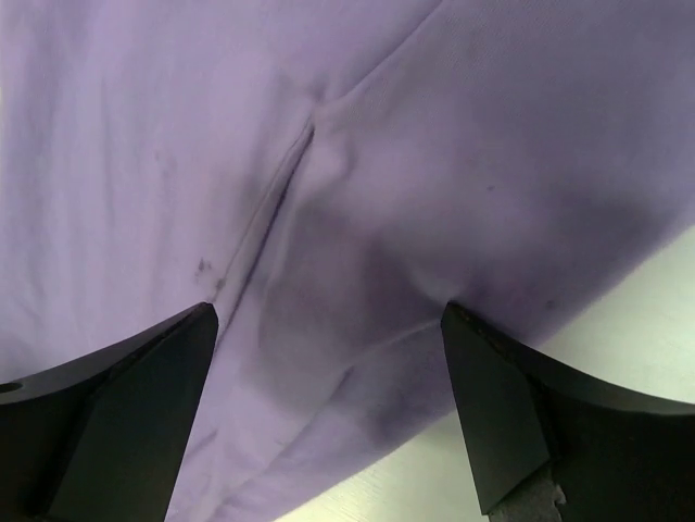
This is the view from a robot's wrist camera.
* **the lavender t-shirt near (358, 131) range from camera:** 12.8 cm.
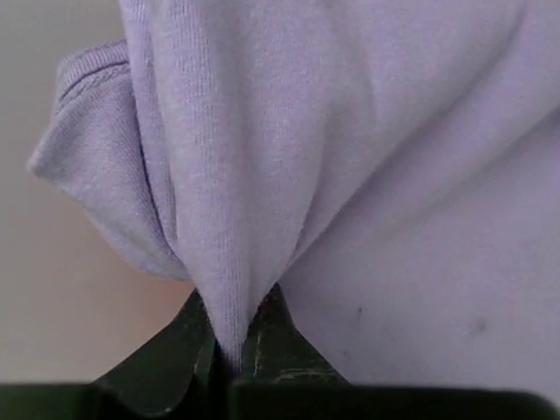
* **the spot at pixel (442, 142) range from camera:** 16.1 cm.
